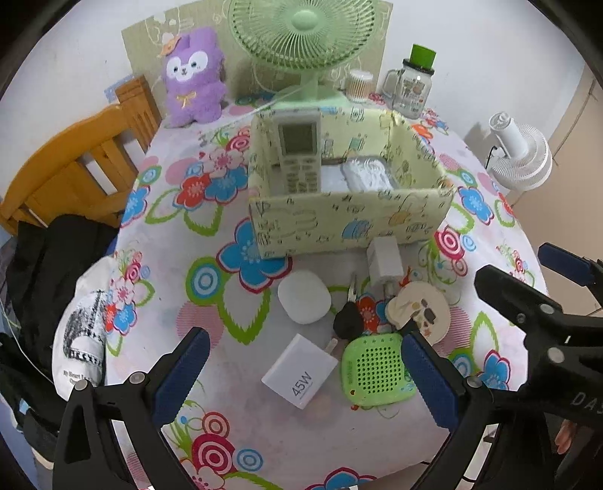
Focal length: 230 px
- Is point (436,270) nearer the camera than point (217,154), or is it the reverse?
A: point (217,154) B: point (436,270)
- B: point (436,270)
- Is point (401,125) nearer the camera than point (183,83), or is it the reverse?
A: point (401,125) B: point (183,83)
- A: point (401,125)
- Is point (406,149) nearer the camera than point (146,198), or is it the reverse?
A: point (146,198) B: point (406,149)
- B: point (406,149)
- please estimate depth for point (213,237)
A: 53 cm B: 208 cm C: 27 cm D: 105 cm
- C: 27 cm
- how far between point (436,270) and point (401,125)
A: 19 cm B: 9 cm
- A: 19 cm
